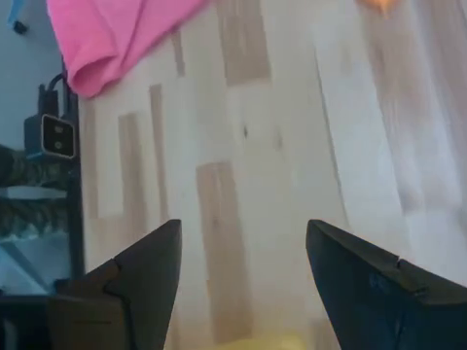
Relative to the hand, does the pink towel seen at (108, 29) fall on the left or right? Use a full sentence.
Aligning the TCP with the pink towel seen at (108, 29) requires a shift to the left.
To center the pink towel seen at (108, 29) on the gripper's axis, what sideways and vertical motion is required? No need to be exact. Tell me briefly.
It's 14 cm to the left and 9 cm up.
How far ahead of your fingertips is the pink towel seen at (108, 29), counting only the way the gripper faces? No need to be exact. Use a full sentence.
Measured along the approach axis, the fingertips are short of the pink towel seen at (108, 29) by 31 cm.
